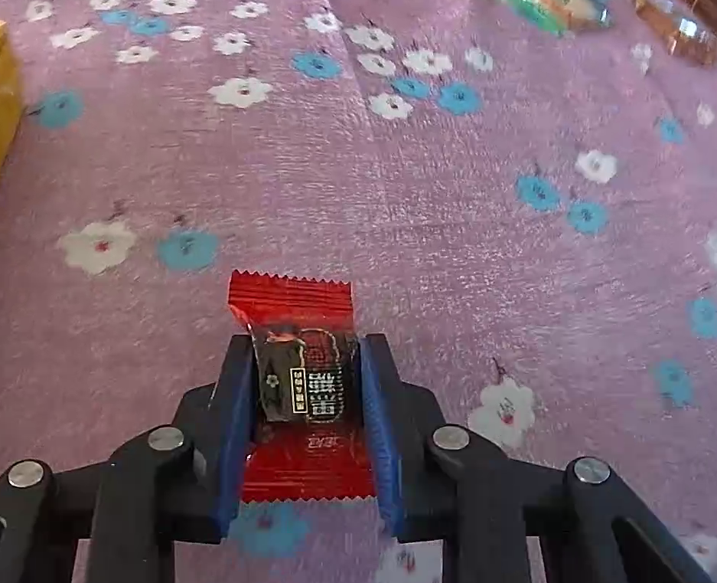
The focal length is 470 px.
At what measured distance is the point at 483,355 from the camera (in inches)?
6.11

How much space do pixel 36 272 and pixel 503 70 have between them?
25.7 cm

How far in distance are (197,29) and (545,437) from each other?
0.249 m

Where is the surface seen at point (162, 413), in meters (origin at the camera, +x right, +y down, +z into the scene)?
(-0.054, 0.036, 0.123)

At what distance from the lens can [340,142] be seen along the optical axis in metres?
0.190

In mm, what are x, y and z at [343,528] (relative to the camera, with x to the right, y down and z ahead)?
(-3, 66, 119)

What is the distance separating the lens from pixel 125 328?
0.436 feet

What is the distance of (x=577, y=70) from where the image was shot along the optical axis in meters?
0.269

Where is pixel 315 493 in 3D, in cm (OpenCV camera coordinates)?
(-1.0, 5.1, 11.1)

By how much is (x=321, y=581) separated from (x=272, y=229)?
115 millimetres

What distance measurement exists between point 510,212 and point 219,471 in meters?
0.158

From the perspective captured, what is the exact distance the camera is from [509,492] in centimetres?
6.9

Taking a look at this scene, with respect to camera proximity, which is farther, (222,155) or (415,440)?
(222,155)

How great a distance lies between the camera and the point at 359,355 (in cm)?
12.4

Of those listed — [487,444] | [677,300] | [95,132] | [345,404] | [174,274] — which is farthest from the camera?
[677,300]

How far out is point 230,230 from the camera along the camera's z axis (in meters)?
0.158

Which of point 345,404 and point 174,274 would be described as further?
point 174,274

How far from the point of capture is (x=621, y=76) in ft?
0.926

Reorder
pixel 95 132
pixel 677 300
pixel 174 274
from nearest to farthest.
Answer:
pixel 174 274 → pixel 95 132 → pixel 677 300

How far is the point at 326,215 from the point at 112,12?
0.625 feet

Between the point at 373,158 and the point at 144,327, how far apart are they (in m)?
0.112

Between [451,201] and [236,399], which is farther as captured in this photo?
[451,201]

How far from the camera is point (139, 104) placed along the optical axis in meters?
0.180
